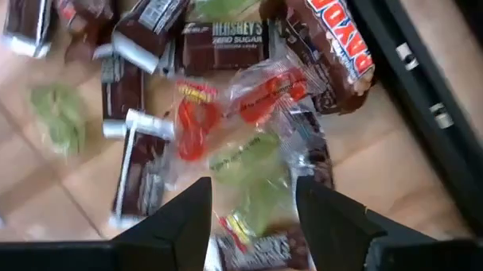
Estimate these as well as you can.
which way does the black frame rail @ <419, 88> need to move to get to the green sweet @ <248, 160>? left or right?
[A] right
[B] left
[B]
When the green sweet @ <248, 160> is moved to the black frame rail @ <419, 88>, is the motion up or down in the image?
[A] up
[B] down
[A]
